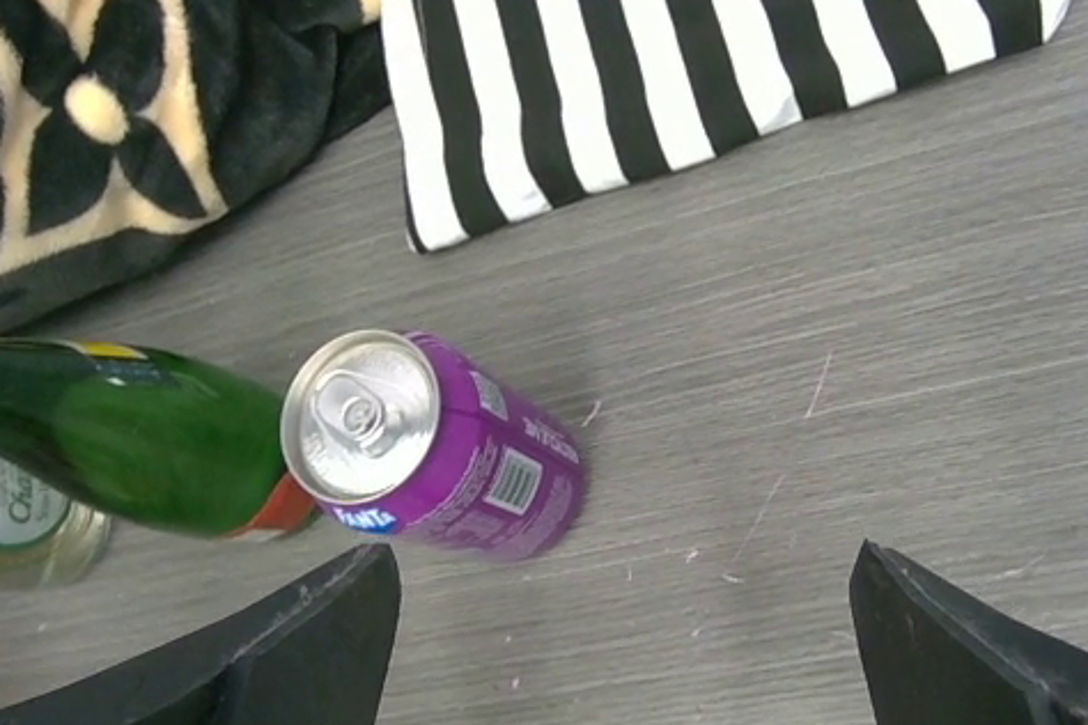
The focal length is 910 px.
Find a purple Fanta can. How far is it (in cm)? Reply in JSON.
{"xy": [405, 437], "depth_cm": 26.4}
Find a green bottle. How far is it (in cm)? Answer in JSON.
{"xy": [166, 441], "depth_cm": 31.2}
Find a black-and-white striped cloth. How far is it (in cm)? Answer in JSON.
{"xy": [588, 44], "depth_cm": 40.1}
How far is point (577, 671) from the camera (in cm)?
34.9
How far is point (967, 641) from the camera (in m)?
0.099
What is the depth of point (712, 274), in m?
0.369
